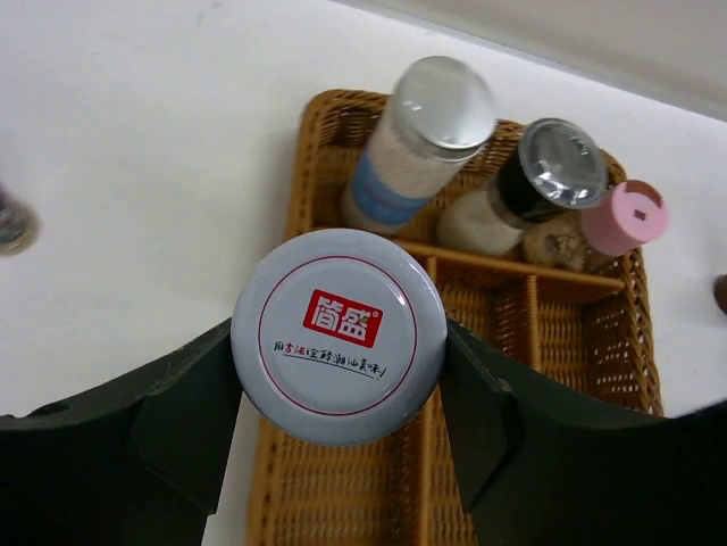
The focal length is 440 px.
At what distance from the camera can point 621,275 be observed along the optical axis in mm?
365

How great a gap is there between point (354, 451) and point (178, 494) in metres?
0.243

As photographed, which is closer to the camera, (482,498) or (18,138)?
(482,498)

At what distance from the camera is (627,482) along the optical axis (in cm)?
4.8

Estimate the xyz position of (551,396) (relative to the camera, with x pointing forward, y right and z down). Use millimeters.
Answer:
(80, 36, 21)

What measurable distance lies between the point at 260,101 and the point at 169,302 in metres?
0.193

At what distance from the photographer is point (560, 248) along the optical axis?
1.172 ft

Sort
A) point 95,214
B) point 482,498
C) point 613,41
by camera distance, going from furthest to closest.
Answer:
point 613,41 → point 95,214 → point 482,498

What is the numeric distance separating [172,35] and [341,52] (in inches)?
6.07

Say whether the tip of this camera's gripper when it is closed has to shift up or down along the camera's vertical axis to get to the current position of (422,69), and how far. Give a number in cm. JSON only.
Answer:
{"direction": "up", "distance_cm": 13.0}

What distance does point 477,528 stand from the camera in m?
0.097

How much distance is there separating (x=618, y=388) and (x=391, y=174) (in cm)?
25.8

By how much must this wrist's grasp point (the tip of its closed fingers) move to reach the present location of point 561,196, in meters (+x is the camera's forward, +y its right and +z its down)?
(0.115, 0.129, -0.066)

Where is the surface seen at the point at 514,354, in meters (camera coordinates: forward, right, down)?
(0.348, 0.125, 0.059)

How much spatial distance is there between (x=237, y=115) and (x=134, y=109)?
0.271 ft

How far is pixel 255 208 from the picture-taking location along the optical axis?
362 millimetres

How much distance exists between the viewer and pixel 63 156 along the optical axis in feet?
1.103

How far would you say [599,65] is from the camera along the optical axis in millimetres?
525

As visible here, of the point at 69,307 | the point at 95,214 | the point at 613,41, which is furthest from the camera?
the point at 613,41

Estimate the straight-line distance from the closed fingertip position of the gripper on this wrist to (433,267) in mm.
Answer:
183

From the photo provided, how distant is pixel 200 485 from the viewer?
0.106 m

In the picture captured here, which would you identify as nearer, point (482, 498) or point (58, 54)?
point (482, 498)

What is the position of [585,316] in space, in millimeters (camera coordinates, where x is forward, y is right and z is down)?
(400, 209, 34)

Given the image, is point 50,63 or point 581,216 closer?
point 581,216

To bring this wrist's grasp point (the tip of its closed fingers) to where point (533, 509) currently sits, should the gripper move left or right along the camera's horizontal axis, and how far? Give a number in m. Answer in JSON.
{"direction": "right", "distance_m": 0.032}

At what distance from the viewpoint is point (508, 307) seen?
365mm

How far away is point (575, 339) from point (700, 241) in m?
0.221
